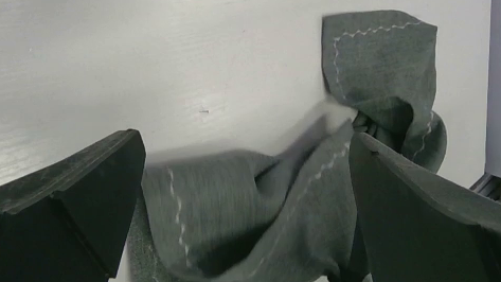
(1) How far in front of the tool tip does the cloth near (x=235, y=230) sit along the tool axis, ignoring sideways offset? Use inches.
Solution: 2.0 inches
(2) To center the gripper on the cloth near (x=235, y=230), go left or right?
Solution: left
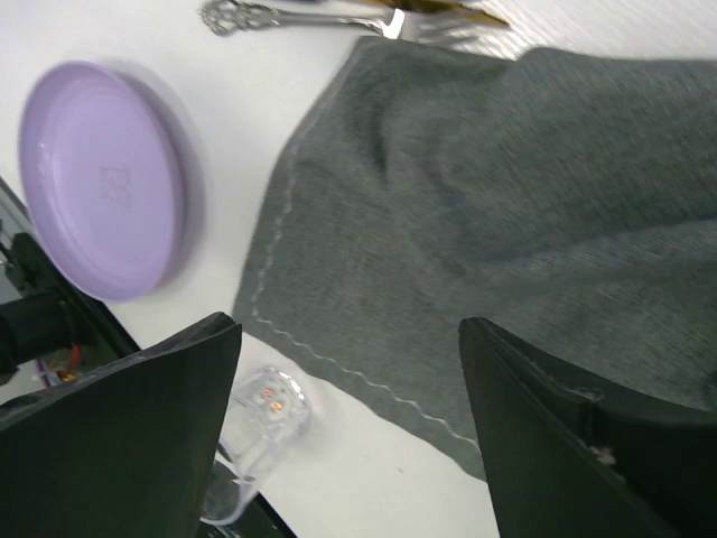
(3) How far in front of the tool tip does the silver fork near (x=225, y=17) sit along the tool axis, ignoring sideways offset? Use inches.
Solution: 9.4 inches
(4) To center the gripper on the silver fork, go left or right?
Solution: left
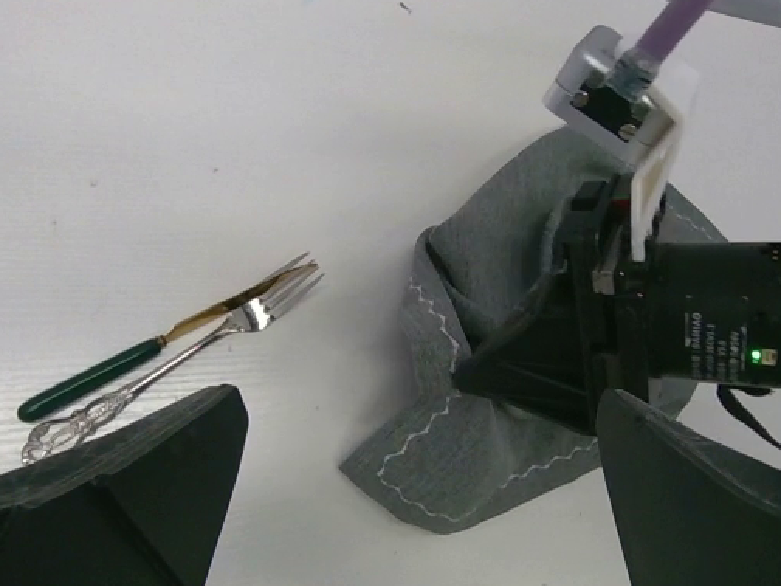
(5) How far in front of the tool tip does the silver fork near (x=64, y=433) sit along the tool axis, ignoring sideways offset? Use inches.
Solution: 3.4 inches
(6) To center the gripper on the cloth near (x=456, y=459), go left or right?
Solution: right
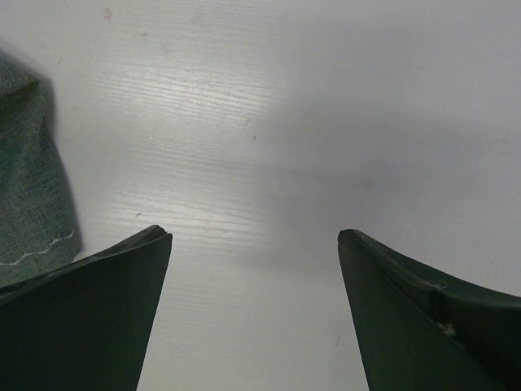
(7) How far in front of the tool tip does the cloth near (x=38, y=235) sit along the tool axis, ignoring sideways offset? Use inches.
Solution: 2.1 inches
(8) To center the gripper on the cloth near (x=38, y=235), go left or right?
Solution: left
